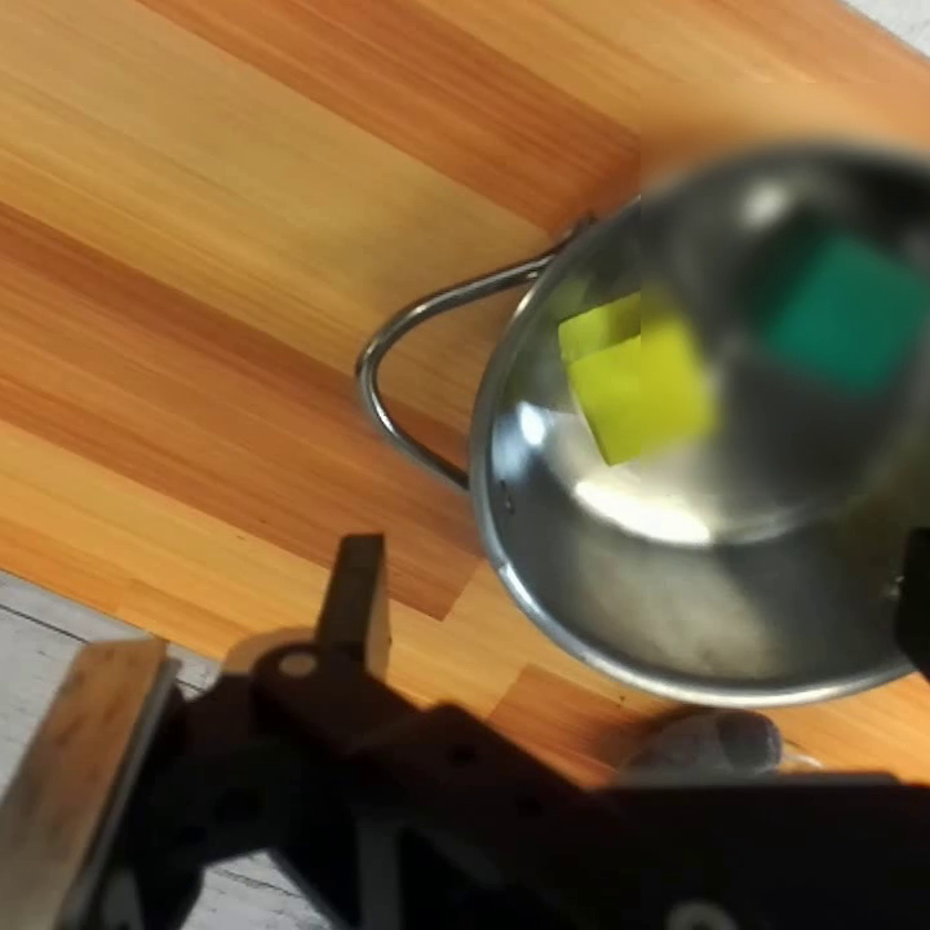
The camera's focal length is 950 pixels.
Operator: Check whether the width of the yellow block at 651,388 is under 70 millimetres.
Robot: yes
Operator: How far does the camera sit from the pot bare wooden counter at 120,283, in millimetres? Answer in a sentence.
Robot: From the lens, the pot bare wooden counter at 120,283 is about 251 millimetres away.
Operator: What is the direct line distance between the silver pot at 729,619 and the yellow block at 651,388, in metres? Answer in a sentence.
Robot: The distance separating the silver pot at 729,619 and the yellow block at 651,388 is roughly 0.059 metres.
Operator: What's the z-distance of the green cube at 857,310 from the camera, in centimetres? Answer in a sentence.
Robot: The distance from the camera to the green cube at 857,310 is 22.6 centimetres.
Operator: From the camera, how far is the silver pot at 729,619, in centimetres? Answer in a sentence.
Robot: The silver pot at 729,619 appears at a camera distance of 22.8 centimetres.
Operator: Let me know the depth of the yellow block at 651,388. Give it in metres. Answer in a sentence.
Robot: Looking through the camera, the yellow block at 651,388 is about 0.223 metres away.
